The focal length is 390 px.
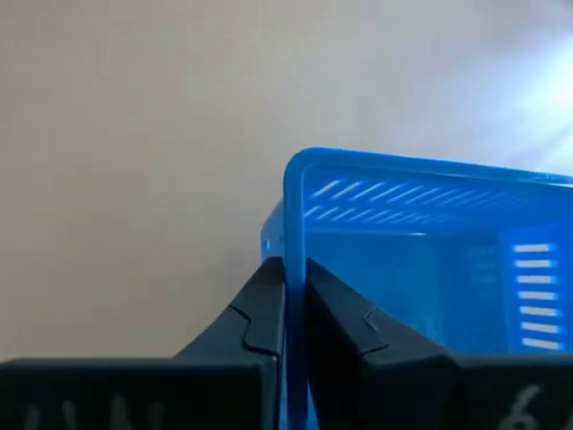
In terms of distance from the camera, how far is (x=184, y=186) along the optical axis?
206mm

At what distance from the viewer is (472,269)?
0.224m

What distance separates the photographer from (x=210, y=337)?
0.062 meters

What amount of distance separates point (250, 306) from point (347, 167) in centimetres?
5.2

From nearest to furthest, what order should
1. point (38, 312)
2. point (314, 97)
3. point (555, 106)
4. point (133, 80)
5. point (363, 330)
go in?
point (363, 330)
point (38, 312)
point (133, 80)
point (314, 97)
point (555, 106)

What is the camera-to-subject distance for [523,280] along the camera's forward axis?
0.742 ft

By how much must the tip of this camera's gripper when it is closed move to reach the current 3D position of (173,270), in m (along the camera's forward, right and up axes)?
(0.081, -0.060, -0.009)

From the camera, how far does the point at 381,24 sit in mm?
314

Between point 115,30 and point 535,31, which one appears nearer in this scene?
point 115,30

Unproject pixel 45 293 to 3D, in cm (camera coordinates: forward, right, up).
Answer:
(16.5, -10.7, -3.5)

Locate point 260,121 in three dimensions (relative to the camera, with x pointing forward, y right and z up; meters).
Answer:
(0.238, -0.016, 0.058)

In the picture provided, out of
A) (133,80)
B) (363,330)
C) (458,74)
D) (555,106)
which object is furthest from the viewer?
(555,106)

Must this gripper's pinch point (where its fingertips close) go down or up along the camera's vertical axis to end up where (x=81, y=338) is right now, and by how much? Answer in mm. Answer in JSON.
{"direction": "down", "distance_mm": 36}

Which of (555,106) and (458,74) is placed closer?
(458,74)

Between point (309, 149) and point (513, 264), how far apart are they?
0.605 ft

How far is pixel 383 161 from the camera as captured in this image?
11.3 centimetres

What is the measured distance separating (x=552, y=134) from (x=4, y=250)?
42.2cm

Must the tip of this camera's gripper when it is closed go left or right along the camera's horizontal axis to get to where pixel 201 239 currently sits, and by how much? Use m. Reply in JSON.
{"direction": "left", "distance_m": 0.048}

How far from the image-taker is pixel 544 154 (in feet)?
1.138

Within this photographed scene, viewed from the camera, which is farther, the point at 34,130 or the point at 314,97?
the point at 314,97

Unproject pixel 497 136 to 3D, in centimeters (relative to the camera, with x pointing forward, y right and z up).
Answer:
(32.7, 17.1, 6.4)

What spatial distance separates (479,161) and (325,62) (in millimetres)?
142

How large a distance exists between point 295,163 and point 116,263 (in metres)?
0.122

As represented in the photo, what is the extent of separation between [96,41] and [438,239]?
22.1cm

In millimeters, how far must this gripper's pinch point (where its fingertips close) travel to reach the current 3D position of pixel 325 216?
60

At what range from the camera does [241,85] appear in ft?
0.789

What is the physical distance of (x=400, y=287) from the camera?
0.666ft
